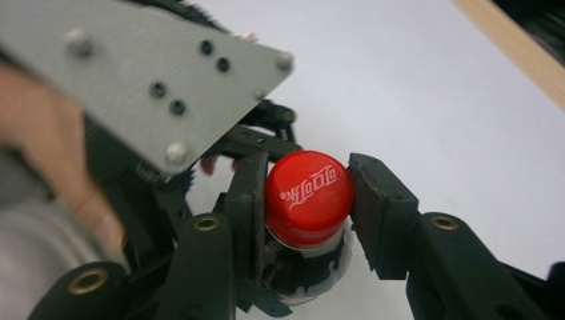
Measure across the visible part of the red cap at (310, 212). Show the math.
True span ≈ 3.2 cm
Opposite edges: (310, 151), (310, 246)
Span in pixels = 246 - 151 = 95 px
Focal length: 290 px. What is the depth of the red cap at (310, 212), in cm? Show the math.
Depth = focal length · true span / span in pixels = 290 · 3.2 / 95 = 9.8 cm
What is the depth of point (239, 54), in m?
0.10
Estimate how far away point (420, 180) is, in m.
0.31
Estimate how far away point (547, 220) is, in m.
0.30
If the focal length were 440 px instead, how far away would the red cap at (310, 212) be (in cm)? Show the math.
Depth = focal length · true span / span in pixels = 440 · 3.2 / 95 = 14.8 cm
